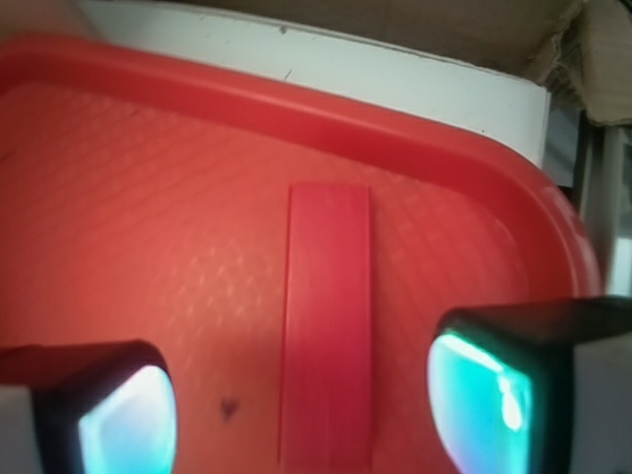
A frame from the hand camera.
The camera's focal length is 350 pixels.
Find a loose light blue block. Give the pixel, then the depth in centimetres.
I can't find the loose light blue block in this picture.

